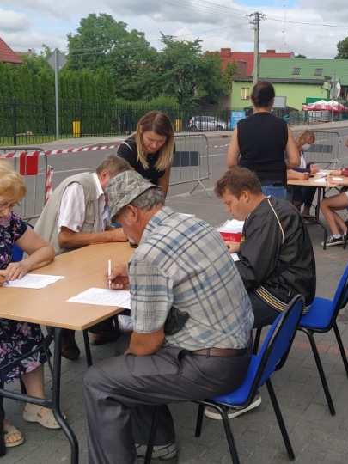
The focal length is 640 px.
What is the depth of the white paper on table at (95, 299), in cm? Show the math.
Edge pixels: (67, 300), (130, 307)
Actual size ≈ 31.9 cm
Size in pixels = √((130 − 67)² + (307 − 300)²) = 63 px
Distance from the camera = focal length × actual size ÷ size in pixels = 640 × 31.9 ÷ 63 = 324.1 cm
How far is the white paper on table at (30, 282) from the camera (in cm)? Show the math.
Edge pixels: (3, 285), (64, 277)
Actual size ≈ 32.8 cm
Size in pixels = √((64 − 3)² + (285 − 277)²) = 62 px
Distance from the camera = focal length × actual size ÷ size in pixels = 640 × 32.8 ÷ 62 = 338.6 cm
